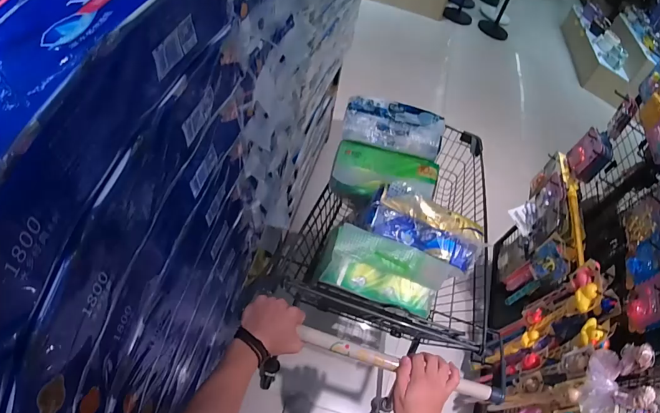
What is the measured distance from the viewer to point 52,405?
0.735 feet

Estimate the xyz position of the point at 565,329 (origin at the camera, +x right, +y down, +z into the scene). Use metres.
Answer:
(0.739, 0.354, 0.986)

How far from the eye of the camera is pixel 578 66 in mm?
2743

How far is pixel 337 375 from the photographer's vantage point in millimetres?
1429

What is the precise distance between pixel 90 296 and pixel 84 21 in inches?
9.10

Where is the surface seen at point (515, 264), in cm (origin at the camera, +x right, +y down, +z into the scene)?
(70.0, 19.9, 131.9)

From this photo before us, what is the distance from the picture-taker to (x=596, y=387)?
644mm

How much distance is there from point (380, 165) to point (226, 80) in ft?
1.409

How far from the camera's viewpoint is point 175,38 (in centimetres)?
31.3

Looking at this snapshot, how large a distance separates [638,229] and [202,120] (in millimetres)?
1045

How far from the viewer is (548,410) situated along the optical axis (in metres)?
0.887

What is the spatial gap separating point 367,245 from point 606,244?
1118 millimetres

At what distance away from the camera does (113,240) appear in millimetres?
299

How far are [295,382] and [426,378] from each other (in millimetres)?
971

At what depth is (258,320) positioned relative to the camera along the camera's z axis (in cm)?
58.7

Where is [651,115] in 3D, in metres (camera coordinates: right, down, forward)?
(0.900, -0.309, 0.787)

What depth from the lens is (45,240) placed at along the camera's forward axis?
0.218 m
